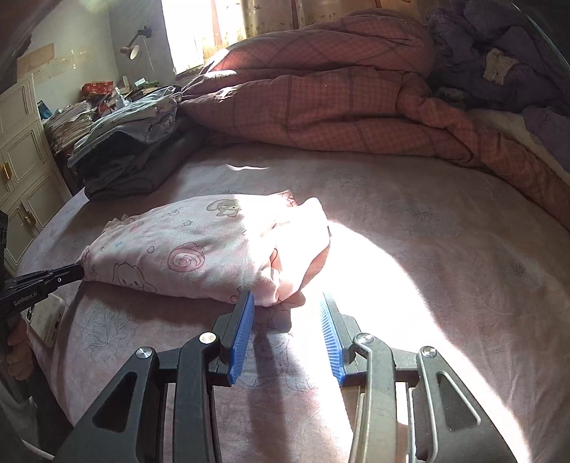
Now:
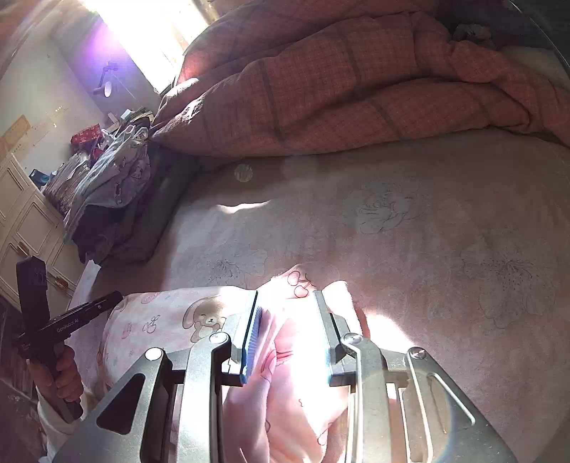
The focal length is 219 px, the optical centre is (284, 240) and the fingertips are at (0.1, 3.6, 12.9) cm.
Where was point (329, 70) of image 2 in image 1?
[333, 97]
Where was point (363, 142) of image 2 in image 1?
[341, 148]
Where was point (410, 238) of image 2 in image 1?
[358, 191]
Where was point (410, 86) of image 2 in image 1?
[386, 121]
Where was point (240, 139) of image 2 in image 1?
[258, 124]
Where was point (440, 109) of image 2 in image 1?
[400, 138]
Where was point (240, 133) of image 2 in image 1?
[259, 119]
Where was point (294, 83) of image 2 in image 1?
[307, 98]
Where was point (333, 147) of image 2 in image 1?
[321, 146]
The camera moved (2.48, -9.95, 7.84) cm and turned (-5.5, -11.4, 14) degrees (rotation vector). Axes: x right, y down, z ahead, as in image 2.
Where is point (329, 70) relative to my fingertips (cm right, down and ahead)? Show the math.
Same point in image 1: (333, 97)
Lens distortion: too large to triangulate
Estimated depth: about 19.3 cm
Right of the camera: about 5.1 cm
Down from the camera: about -19.7 cm
From the fingertips = (right, down, depth) - fingertips = (5.1, -19.7, 19.3) - (0.1, 3.6, 12.9) = (5.0, -23.3, 6.4) cm
If I closed now, would that point be between the fingertips? no
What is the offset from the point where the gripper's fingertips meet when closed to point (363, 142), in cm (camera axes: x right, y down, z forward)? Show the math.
Same point in image 1: (341, 148)
Lens distortion: too large to triangulate
Estimated depth: about 21.5 cm
Right of the camera: about 8.7 cm
Down from the camera: about -10.8 cm
From the fingertips = (right, down, depth) - fingertips = (8.7, -10.8, 21.5) - (0.1, 3.6, 12.9) = (8.6, -14.4, 8.6) cm
If I closed now, would that point be between the fingertips? no
